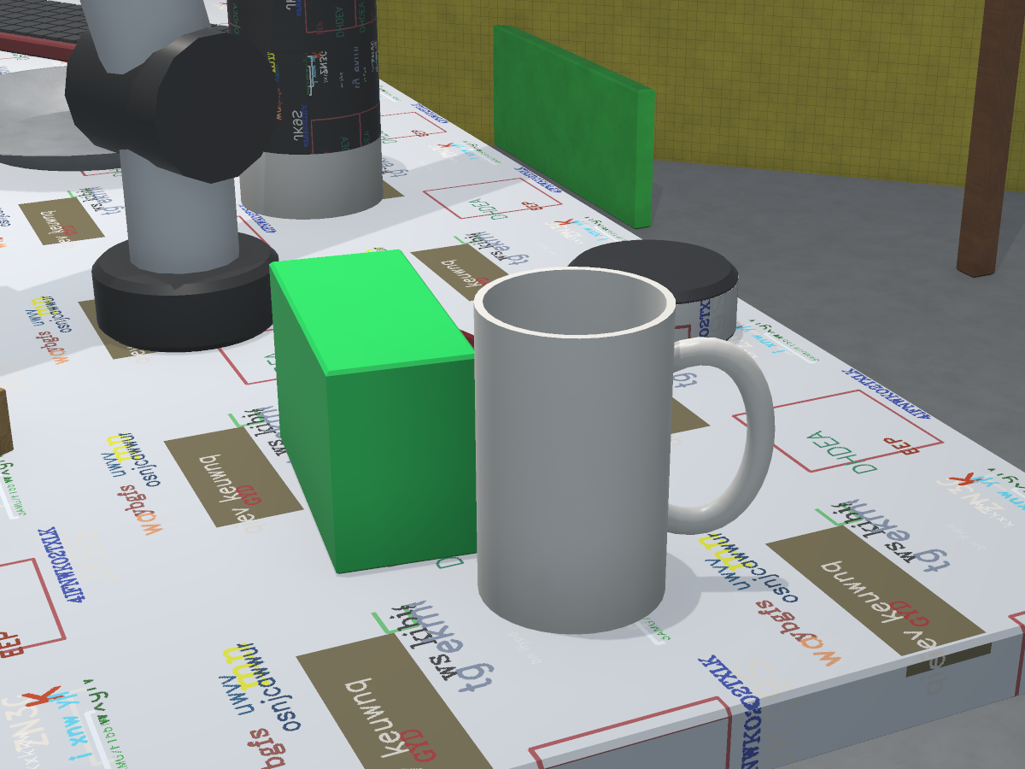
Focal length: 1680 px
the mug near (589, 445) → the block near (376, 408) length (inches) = 3.4
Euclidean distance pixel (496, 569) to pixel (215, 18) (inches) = 42.7
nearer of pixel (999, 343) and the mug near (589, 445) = mug near (589, 445)
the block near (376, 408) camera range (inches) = 23.6
